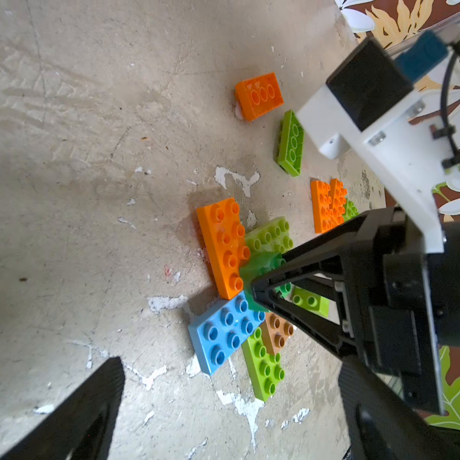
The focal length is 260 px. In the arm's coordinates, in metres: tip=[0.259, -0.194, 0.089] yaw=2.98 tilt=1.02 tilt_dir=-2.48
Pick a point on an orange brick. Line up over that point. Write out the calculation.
Orange brick: at (222, 229)
Where the gripper would land: (133, 340)
Error right in the picture ≈ 0.053 m
Error up in the picture ≈ 0.066 m
Picture right, in the arm's axes = (cos(yaw), sin(yaw)) = (cos(2.98), sin(2.98)) = (-0.987, 0.161)
Picture up, in the arm's axes = (-sin(yaw), cos(yaw)) = (-0.161, -0.987)
Move = error right · picture right + error up · picture up = 0.053 · (-0.987, 0.161) + 0.066 · (-0.161, -0.987) = (-0.063, -0.057) m
New position = tip + move = (0.259, -0.194) + (-0.063, -0.057) = (0.196, -0.251) m
Length of the move = √((-0.063)² + (-0.057)²) = 0.085 m
Lined up already (within 0.02 m)? 0.085 ≥ 0.02, so no
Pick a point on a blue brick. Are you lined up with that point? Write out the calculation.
Blue brick: at (222, 328)
Where the gripper would land: (133, 340)
Error right in the picture ≈ 0.055 m
Error up in the picture ≈ 0.002 m
Picture right, in the arm's axes = (cos(yaw), sin(yaw)) = (cos(2.98), sin(2.98)) = (-0.987, 0.161)
Picture up, in the arm's axes = (-sin(yaw), cos(yaw)) = (-0.161, -0.987)
Move = error right · picture right + error up · picture up = 0.055 · (-0.987, 0.161) + 0.002 · (-0.161, -0.987) = (-0.055, 0.007) m
New position = tip + move = (0.259, -0.194) + (-0.055, 0.007) = (0.204, -0.187) m
Length of the move = √((-0.055)² + 0.007²) = 0.055 m
Lined up (within 0.02 m)? 0.055 ≥ 0.02, so no
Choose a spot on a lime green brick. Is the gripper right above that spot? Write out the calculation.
Lime green brick: at (263, 363)
Where the gripper would land: (133, 340)
Error right in the picture ≈ 0.108 m
Error up in the picture ≈ -0.030 m
Picture right, in the arm's axes = (cos(yaw), sin(yaw)) = (cos(2.98), sin(2.98)) = (-0.987, 0.161)
Picture up, in the arm's axes = (-sin(yaw), cos(yaw)) = (-0.161, -0.987)
Move = error right · picture right + error up · picture up = 0.108 · (-0.987, 0.161) + (-0.030) · (-0.161, -0.987) = (-0.102, 0.047) m
New position = tip + move = (0.259, -0.194) + (-0.102, 0.047) = (0.157, -0.147) m
Length of the move = √((-0.102)² + 0.047²) = 0.112 m
Lined up (within 0.02 m)? 0.112 ≥ 0.02, so no
